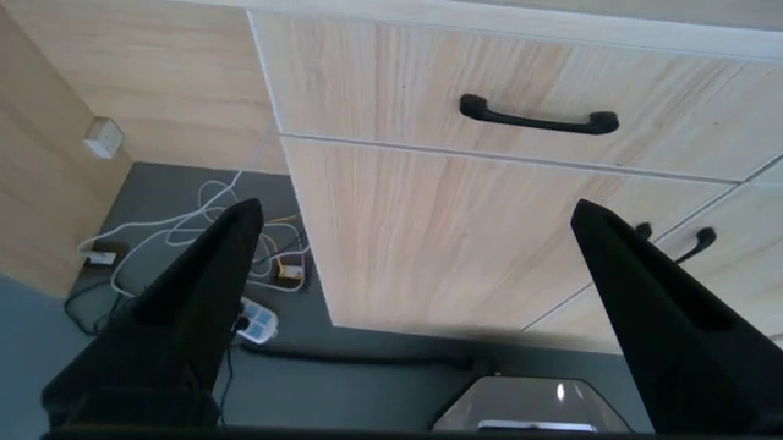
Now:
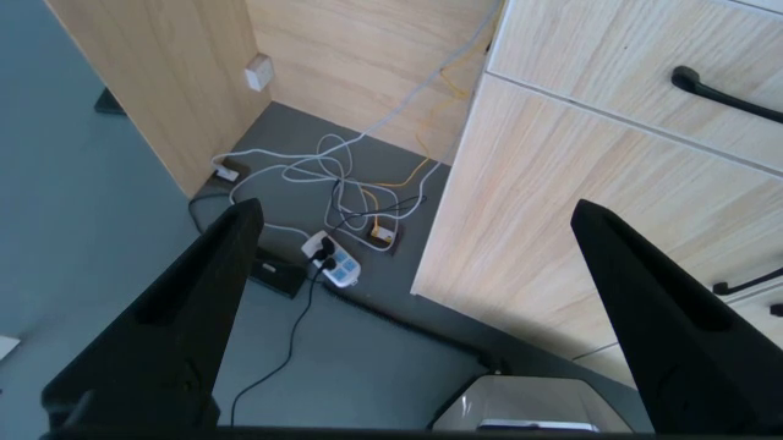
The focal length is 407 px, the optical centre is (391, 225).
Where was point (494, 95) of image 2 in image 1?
[303, 153]
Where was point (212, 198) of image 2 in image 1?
[90, 291]
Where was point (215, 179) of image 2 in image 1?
[90, 268]
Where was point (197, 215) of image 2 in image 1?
[77, 315]
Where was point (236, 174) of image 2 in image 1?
[113, 255]
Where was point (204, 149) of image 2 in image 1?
[62, 240]
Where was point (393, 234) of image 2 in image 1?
[302, 269]
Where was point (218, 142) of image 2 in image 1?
[77, 227]
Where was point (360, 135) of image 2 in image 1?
[241, 173]
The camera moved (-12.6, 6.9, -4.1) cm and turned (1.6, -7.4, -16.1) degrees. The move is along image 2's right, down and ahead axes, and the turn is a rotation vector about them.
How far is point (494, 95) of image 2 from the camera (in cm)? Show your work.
In image 1: (303, 153)
Lens distortion: small
Without the rotation = (303, 153) rotated by (-1.6, 7.4, 16.1) degrees = (378, 152)
Parallax in x = 378 - 494 = -116 px
Pixels from centre = 378 - 391 = -13 px
Depth = (focal length × move right - pixels from centre × move ahead) / parallax = (407 × (-12.6) - (-13) × (-4.1)) / (-116) = (-5128.2 - 53.3) / (-116) = -5181.5 / (-116) = 44.7 cm
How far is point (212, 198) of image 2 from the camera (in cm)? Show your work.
In image 1: (90, 291)
Lens distortion: small
Without the rotation = (90, 291) rotated by (-1.6, 7.4, 16.1) degrees = (156, 224)
Parallax in x = 156 - 212 = -56 px
Pixels from centre = 156 - 391 = -235 px
Depth = (focal length × move right - pixels from centre × move ahead) / parallax = (407 × (-12.6) - (-235) × (-4.1)) / (-56) = (-5128.2 - 963.5) / (-56) = -6091.7 / (-56) = 108.8 cm
